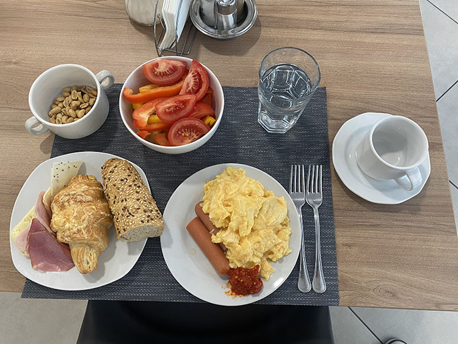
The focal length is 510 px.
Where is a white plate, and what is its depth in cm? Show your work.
Location: (195, 258)
Edge pixels: (163, 216), (291, 270)
Size in the image = √((291 - 163)² + (270 - 216)²) = 139 px
Physical size ≈ 19.6 cm
Depth = focal length × physical size / size in the image = 510 × 19.6 / 139 = 71.9 cm
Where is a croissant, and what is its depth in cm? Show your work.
Location: (82, 220)
Edge pixels: (79, 175), (86, 272)
Size in the image = √((86 - 79)² + (272 - 175)²) = 97 px
Physical size ≈ 13.3 cm
Depth = focal length × physical size / size in the image = 510 × 13.3 / 97 = 69.9 cm
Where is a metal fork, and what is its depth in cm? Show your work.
Location: (299, 203)
Edge pixels: (295, 165), (305, 292)
Size in the image = √((305 - 295)² + (292 - 165)²) = 127 px
Physical size ≈ 18.8 cm
Depth = focal length × physical size / size in the image = 510 × 18.8 / 127 = 75.5 cm
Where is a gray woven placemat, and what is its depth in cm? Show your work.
Location: (217, 150)
Edge pixels: (27, 281), (327, 162)
Size in the image = √((327 - 27)² + (281 - 162)²) = 323 px
Physical size ≈ 49.1 cm
Depth = focal length × physical size / size in the image = 510 × 49.1 / 323 = 77.5 cm
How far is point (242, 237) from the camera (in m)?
0.707
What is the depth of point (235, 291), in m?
0.696
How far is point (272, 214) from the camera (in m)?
0.713
